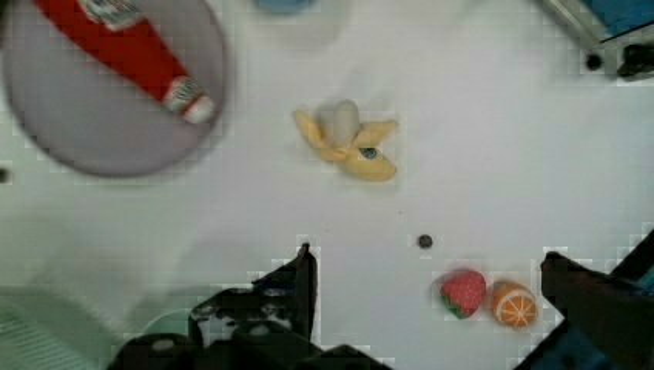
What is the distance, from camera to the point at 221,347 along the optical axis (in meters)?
0.102

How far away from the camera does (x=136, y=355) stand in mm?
91

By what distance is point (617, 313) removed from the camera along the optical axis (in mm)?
125

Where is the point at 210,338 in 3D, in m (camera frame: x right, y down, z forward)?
(-0.027, 0.035, 0.104)

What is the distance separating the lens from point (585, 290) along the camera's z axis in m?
0.140

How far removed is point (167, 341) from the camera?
0.311ft

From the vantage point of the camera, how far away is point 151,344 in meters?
0.095

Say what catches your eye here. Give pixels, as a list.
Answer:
- banana (350, 142)

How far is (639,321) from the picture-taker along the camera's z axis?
0.117 metres

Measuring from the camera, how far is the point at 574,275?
148 mm
